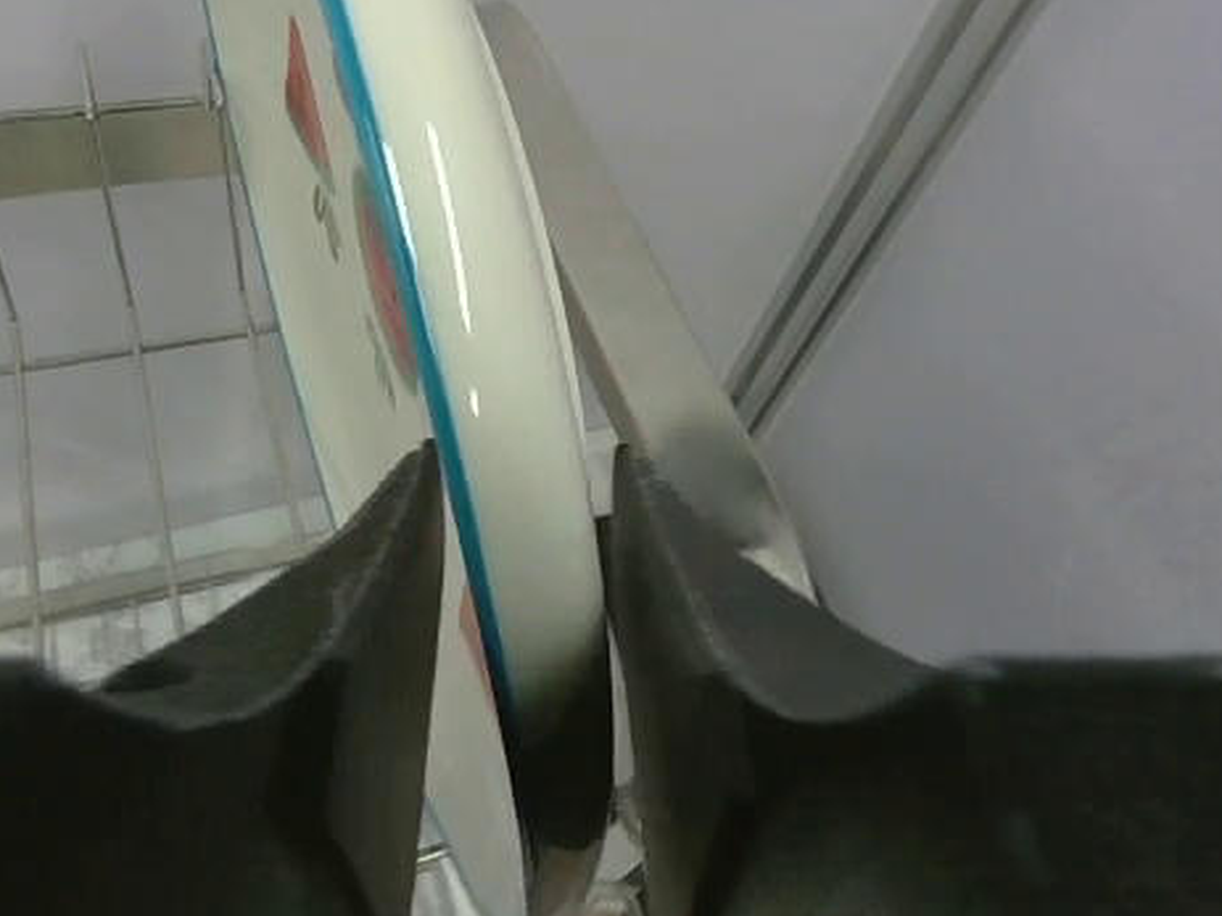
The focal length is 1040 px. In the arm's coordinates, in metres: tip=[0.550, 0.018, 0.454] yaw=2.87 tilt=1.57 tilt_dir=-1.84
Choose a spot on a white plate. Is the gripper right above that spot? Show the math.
White plate: at (405, 252)
Going straight down, the gripper lands at: (525, 479)
Offset right in the picture ≈ -0.020 m
Offset up in the picture ≈ -0.002 m
Picture right, in the arm's axes = (cos(yaw), sin(yaw)) = (cos(2.87), sin(2.87)) = (-0.963, 0.268)
Picture up, in the arm's axes = (-sin(yaw), cos(yaw)) = (-0.268, -0.963)
Move = offset right × picture right + offset up × picture up = -0.020 × (-0.963, 0.268) + (-0.002) × (-0.268, -0.963) = (0.020, -0.003) m
New position = tip + move = (0.550, 0.018) + (0.020, -0.003) = (0.570, 0.015) m
Length of the move = √(0.020² + (-0.003)²) = 0.02022 m
Lined up (within 0.02 m)? 0.02022 ≥ 0.02, so no
